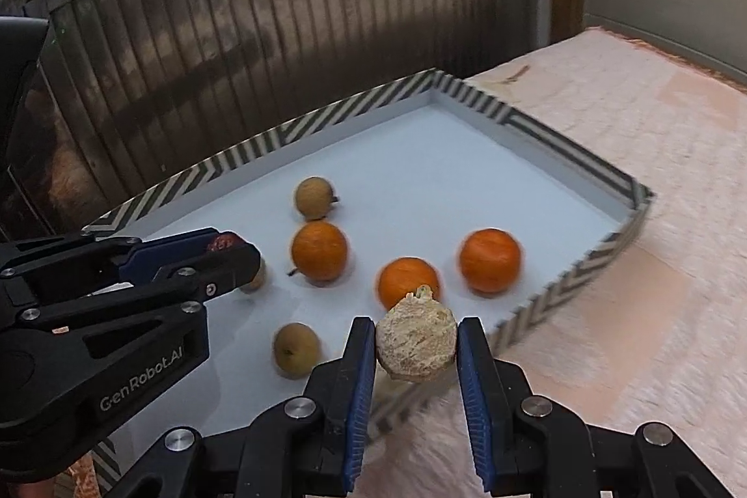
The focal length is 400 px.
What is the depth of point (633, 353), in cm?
17.5
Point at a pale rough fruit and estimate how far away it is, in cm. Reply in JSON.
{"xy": [417, 338], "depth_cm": 11.5}
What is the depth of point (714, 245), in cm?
21.7
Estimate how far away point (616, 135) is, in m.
0.314
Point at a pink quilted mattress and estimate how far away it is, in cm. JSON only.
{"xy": [731, 288], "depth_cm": 19.1}
